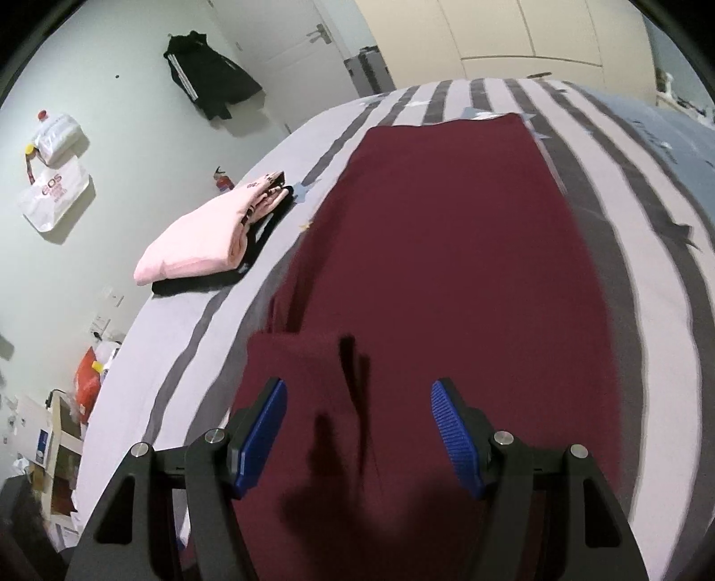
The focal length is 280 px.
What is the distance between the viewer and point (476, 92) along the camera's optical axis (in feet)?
1.397

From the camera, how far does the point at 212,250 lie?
0.299 m

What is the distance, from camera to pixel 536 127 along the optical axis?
26.6 cm

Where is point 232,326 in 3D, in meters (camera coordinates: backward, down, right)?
(-0.266, 0.018, -0.132)

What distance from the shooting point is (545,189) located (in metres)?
0.198

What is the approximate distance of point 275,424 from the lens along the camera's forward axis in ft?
0.314

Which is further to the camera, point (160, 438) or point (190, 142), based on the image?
point (190, 142)

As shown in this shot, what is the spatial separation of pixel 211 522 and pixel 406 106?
2.224 ft

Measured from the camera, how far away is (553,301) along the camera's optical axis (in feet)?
0.469

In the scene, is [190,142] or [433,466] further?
[190,142]

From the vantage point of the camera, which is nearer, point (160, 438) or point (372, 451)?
point (372, 451)

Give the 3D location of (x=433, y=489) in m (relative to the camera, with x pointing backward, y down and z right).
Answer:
(-0.113, 0.090, 0.037)

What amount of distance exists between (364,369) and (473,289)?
87 mm

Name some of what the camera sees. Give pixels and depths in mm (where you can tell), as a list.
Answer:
- cream wardrobe [513,35]
- maroon garment [447,246]: 201 mm
- dark jacket [206,75]
- folded pink garment [196,246]: 316 mm

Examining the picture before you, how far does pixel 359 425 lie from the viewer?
0.480 ft

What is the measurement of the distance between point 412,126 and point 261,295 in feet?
1.206

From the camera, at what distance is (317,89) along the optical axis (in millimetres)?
1695

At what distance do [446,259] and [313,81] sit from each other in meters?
2.343
